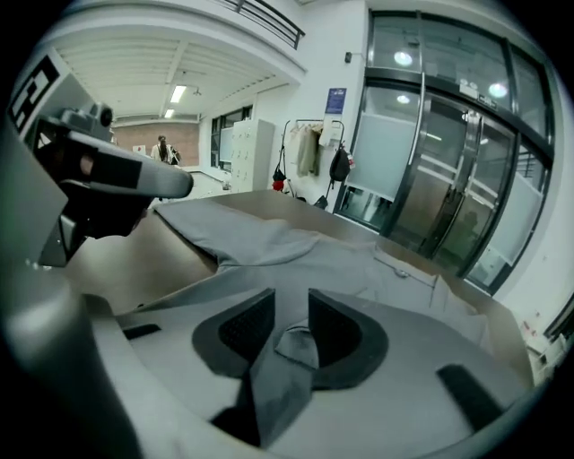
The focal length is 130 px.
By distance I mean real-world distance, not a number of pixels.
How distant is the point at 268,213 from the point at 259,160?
2537mm

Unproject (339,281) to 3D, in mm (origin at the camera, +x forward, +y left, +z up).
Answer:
(204, -82, -94)

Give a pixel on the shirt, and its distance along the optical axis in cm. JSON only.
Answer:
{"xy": [268, 246], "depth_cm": 25.0}

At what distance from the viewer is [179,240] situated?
0.743 ft

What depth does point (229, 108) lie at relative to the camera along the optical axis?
11.268 ft

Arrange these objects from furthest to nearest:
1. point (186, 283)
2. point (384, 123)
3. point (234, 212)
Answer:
point (384, 123) > point (234, 212) > point (186, 283)

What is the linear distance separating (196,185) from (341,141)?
474.8cm

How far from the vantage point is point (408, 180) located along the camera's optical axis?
4.998ft

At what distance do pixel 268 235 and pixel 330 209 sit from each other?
7.406 feet

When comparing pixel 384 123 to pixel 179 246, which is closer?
pixel 179 246

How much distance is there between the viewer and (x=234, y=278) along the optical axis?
171mm

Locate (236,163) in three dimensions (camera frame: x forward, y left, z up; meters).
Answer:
(2.829, 1.204, 1.396)

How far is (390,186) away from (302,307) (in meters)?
2.331

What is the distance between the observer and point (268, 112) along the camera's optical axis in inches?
94.03

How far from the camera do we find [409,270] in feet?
0.791

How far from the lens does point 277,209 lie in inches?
17.41

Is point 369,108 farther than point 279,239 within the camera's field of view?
Yes

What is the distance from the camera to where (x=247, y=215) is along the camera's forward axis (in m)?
0.336

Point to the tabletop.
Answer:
(117, 270)
